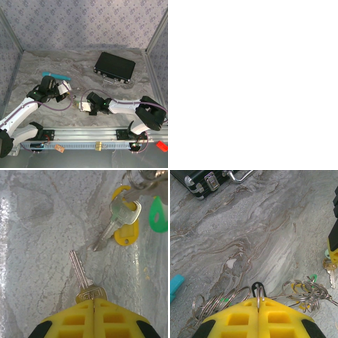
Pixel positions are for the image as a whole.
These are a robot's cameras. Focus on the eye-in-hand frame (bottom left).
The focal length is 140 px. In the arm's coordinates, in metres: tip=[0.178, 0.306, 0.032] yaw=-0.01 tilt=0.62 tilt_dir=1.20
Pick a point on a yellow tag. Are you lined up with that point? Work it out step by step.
Yellow tag: pixel (127, 234)
Going straight down, the gripper lands at: (88, 301)
Gap right in the picture ≈ 0.032 m
Gap up in the picture ≈ 0.054 m
Picture right, in the arm's axes = (cos(yaw), sin(yaw)) = (cos(-0.01), sin(-0.01)) = (1.000, -0.010)
Picture up, in the arm's axes = (-sin(yaw), cos(yaw)) = (0.010, 1.000)
Move = gap right × picture right + gap up × picture up = 0.032 × (1.000, -0.010) + 0.054 × (0.010, 1.000) = (0.033, 0.054) m
Target = tip + move = (0.178, 0.306) + (0.033, 0.054) = (0.211, 0.360) m
Length of the move = √(0.033² + 0.054²) = 0.063 m
Lined up (within 0.02 m)? 0.063 ≥ 0.02, so no
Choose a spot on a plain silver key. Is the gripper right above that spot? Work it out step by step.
Plain silver key: pixel (83, 279)
Going straight down, the gripper lands at: (88, 301)
Gap right in the picture ≈ -0.004 m
Gap up in the picture ≈ 0.018 m
Picture right, in the arm's axes = (cos(yaw), sin(yaw)) = (cos(-0.01), sin(-0.01)) = (1.000, -0.010)
Picture up, in the arm's axes = (-sin(yaw), cos(yaw)) = (0.010, 1.000)
Move = gap right × picture right + gap up × picture up = -0.004 × (1.000, -0.010) + 0.018 × (0.010, 1.000) = (-0.004, 0.018) m
Target = tip + move = (0.178, 0.306) + (-0.004, 0.018) = (0.174, 0.324) m
Length of the move = √((-0.004)² + 0.018²) = 0.018 m
Lined up (within 0.02 m)? 0.018 < 0.02, so yes
